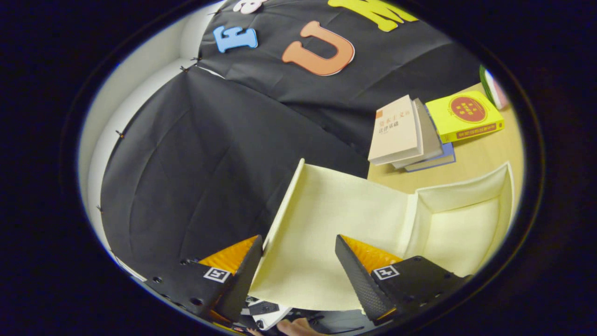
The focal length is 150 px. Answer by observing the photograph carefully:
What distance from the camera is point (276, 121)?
0.815 metres

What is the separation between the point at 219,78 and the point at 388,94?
43.50 inches

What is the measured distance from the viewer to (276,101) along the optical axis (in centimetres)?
82.6

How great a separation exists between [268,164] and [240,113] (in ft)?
1.301

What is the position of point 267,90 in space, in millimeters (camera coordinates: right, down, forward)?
(-228, -582, 811)

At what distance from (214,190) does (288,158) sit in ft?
1.524

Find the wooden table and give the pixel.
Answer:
(476,158)

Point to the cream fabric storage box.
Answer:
(467, 195)

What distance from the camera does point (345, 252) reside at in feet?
0.361

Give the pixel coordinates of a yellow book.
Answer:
(467, 117)

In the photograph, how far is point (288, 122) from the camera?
2.707 feet

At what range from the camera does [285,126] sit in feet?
2.700

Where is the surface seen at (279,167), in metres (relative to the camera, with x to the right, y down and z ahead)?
(-0.126, -0.020, 0.813)

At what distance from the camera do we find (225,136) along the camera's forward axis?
2.515 feet

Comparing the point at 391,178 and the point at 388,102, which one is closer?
the point at 391,178

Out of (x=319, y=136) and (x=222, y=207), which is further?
(x=319, y=136)

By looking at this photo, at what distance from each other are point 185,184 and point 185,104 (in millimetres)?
636

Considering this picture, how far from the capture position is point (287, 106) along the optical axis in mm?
844

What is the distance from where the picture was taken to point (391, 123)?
16.42 inches

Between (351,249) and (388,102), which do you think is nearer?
(351,249)
